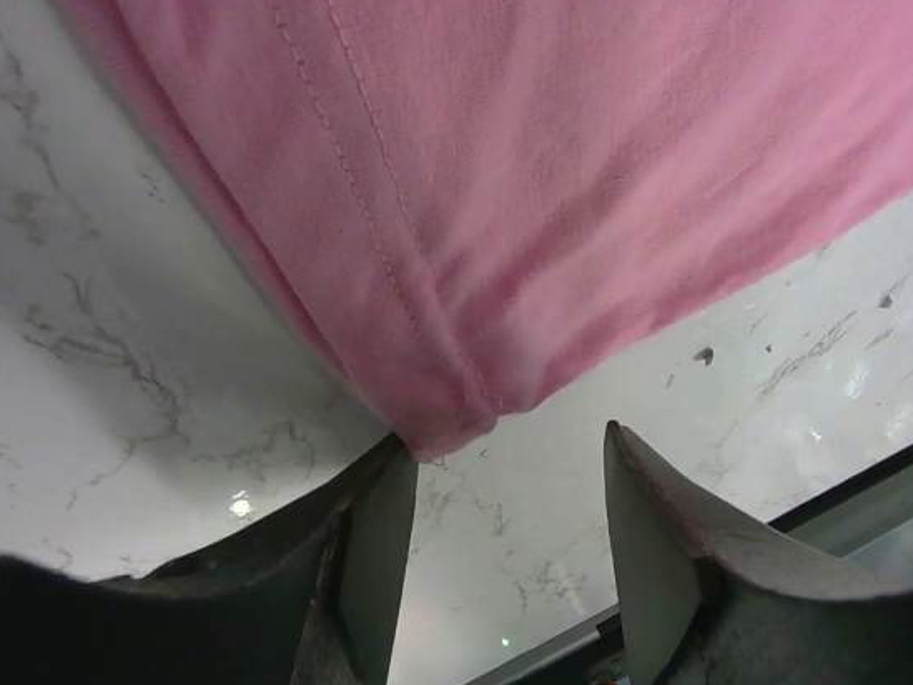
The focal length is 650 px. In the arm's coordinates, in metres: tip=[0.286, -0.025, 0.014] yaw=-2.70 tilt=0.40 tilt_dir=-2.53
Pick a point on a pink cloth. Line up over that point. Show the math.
Pink cloth: at (486, 165)
Going straight down, the gripper lands at: (501, 434)
Error right in the picture: about 0.001 m
Error up in the picture: about 0.067 m
Picture right, in the arm's axes = (cos(yaw), sin(yaw)) = (cos(-2.70), sin(-2.70)) = (-0.904, -0.427)
Picture up, in the arm's axes = (-sin(yaw), cos(yaw)) = (0.427, -0.904)
Move = error right * picture right + error up * picture up = 0.001 * (-0.904, -0.427) + 0.067 * (0.427, -0.904) = (0.028, -0.061) m
New position = tip + move = (0.286, -0.025) + (0.028, -0.061) = (0.314, -0.086) m
Length of the move = sqrt(0.028^2 + (-0.061)^2) = 0.067 m
Lined up before the move (within 0.02 m)? 0.067 >= 0.02, so no
